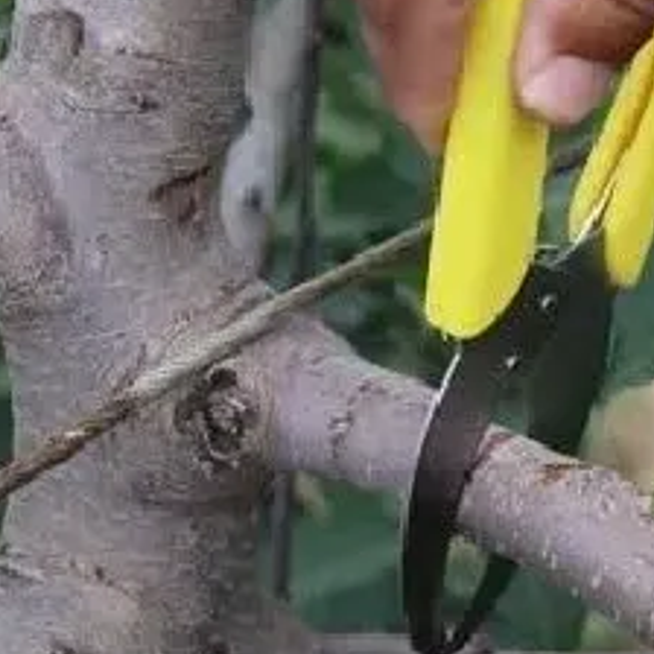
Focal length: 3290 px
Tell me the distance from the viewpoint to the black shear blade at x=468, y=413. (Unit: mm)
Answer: 681
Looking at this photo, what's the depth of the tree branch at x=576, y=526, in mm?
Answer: 664
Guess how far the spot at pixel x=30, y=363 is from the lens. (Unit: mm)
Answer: 761
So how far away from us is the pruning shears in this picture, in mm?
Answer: 692
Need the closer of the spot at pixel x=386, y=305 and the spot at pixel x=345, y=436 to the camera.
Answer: spot at pixel x=345, y=436
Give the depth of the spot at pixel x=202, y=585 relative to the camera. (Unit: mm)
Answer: 783
